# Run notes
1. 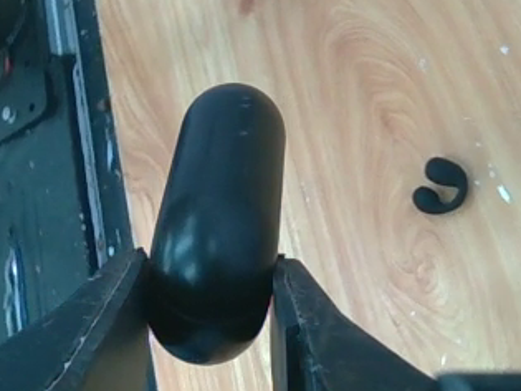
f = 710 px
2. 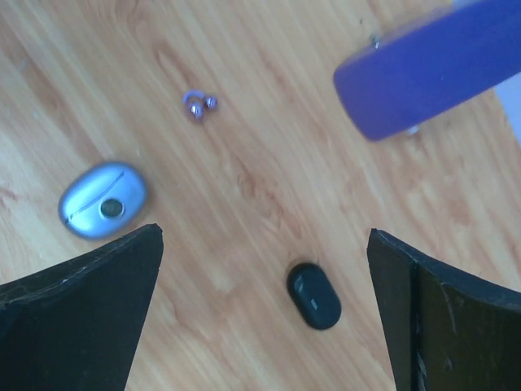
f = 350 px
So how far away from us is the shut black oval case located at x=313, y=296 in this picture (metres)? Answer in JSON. {"result_m": 0.311}
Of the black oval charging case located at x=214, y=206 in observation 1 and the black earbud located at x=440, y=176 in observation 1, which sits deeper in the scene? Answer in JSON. {"result": "black earbud"}
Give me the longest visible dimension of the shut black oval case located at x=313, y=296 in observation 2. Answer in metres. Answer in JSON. {"result_m": 0.065}
